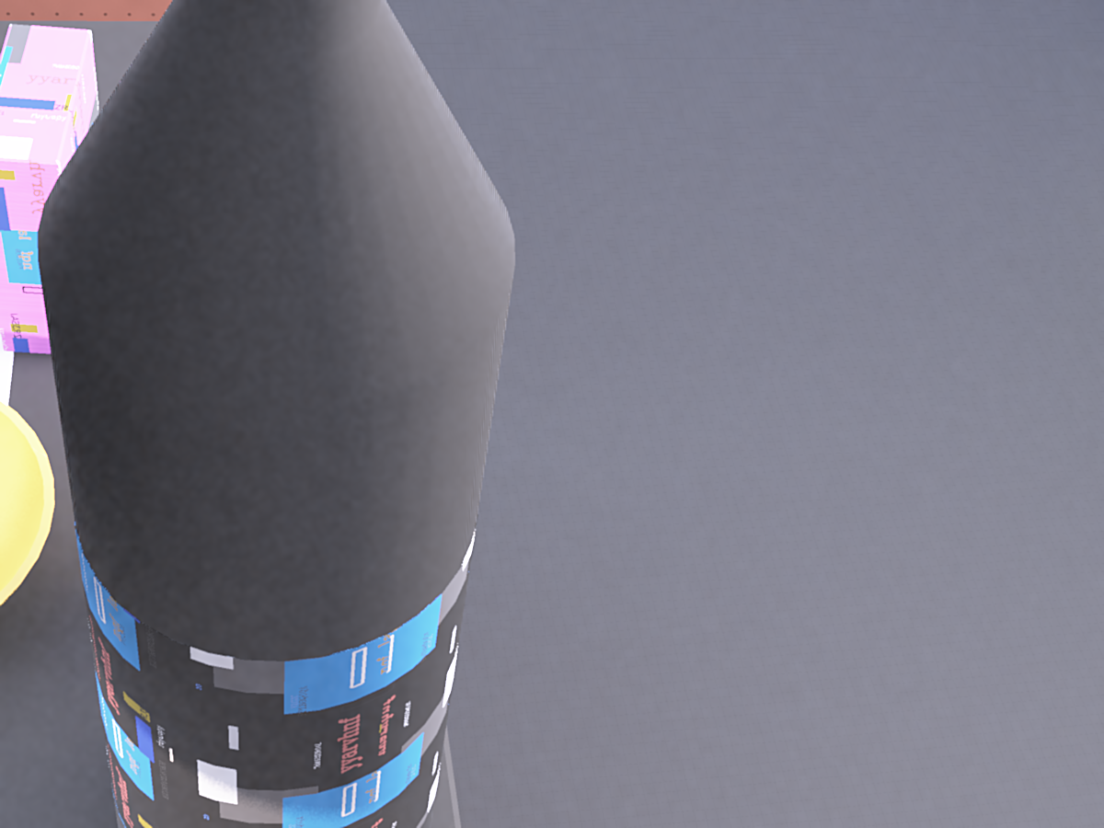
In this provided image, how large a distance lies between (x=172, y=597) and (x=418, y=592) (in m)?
0.050

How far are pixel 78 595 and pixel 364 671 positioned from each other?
0.205 metres

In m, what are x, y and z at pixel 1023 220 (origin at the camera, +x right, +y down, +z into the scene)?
(0.498, -0.205, 1.774)

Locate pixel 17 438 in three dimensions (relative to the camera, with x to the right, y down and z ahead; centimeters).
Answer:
(-17.1, 0.8, 53.7)

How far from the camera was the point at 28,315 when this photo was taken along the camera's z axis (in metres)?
0.577

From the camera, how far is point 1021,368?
1.624m

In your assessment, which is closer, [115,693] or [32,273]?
[115,693]

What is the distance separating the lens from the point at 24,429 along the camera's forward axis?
1.759ft

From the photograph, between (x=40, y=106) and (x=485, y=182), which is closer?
(x=485, y=182)

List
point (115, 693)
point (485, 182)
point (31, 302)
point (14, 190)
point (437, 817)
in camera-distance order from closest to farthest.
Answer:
point (485, 182), point (115, 693), point (437, 817), point (14, 190), point (31, 302)

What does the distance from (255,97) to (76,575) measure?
1.001 ft

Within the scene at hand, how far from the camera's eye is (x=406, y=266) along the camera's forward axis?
0.286m

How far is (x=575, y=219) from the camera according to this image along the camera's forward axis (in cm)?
168.6

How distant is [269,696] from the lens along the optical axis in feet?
1.156

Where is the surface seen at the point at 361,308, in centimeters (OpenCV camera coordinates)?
(-3.2, -1.8, 28.3)

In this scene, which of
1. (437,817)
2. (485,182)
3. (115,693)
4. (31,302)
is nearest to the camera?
(485,182)

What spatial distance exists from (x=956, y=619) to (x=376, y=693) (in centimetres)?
111.9

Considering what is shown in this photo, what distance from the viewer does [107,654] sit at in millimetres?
371

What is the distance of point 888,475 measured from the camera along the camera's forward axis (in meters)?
1.511

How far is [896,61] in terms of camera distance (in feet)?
6.351

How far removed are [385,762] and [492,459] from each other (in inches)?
42.22

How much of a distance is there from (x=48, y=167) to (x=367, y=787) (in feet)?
0.792

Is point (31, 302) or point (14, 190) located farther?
point (31, 302)
